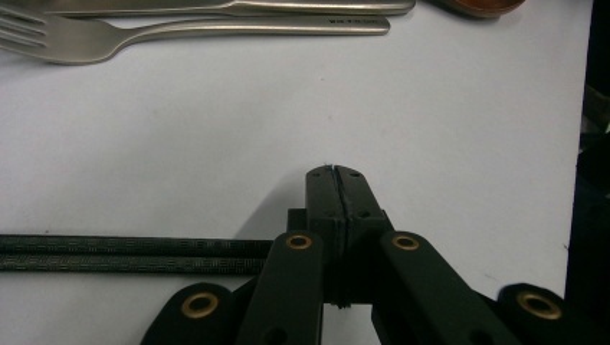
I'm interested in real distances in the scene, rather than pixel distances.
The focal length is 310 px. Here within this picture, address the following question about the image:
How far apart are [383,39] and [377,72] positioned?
0.085ft

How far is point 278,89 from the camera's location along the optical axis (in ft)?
0.446

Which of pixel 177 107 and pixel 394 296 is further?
pixel 177 107

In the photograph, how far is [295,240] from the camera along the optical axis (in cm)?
6.9

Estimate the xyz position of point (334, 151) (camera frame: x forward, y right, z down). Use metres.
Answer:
(0.129, 0.012, -0.009)

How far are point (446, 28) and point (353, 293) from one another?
0.176 m

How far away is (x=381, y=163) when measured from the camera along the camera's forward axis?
0.132 m

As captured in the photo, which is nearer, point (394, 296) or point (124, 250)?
point (394, 296)

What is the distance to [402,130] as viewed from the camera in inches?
5.61

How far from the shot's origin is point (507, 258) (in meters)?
0.126

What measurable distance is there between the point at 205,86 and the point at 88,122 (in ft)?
0.144

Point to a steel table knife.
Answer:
[216, 5]

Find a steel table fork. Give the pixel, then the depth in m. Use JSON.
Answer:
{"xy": [144, 35], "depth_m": 0.129}

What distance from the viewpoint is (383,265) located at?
0.220 ft

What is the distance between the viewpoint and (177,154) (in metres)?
0.113

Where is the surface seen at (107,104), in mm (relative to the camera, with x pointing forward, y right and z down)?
(115, -73, -25)

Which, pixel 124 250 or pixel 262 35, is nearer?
pixel 124 250

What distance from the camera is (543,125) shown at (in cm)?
16.7

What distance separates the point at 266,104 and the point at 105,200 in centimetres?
6.9
